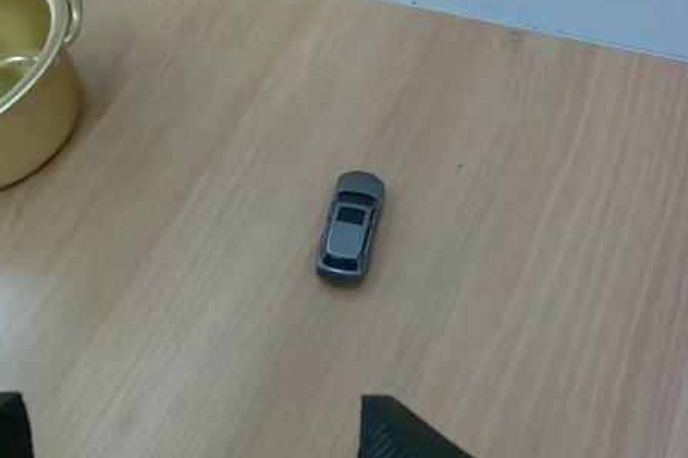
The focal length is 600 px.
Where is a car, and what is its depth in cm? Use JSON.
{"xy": [345, 242], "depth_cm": 30.3}
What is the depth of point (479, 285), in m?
0.30
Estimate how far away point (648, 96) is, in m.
0.34
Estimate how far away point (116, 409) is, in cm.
30.1
